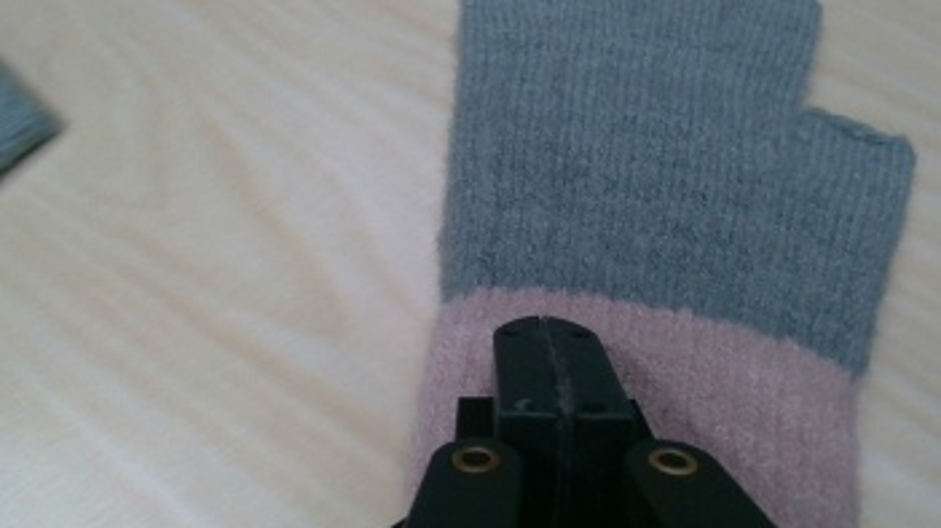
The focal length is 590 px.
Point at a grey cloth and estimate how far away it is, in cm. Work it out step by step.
Location: (655, 186)
Edge pixels: (454, 118), (905, 199)
Size in the image = sqrt((905 - 454)**2 + (199 - 118)**2) = 458 px
Actual size ~ 10.8 cm
Depth = focal length * actual size / size in the image = 590 * 10.8 / 458 = 13.9 cm
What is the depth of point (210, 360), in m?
0.128
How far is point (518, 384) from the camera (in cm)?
8.2
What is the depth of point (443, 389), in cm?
11.7
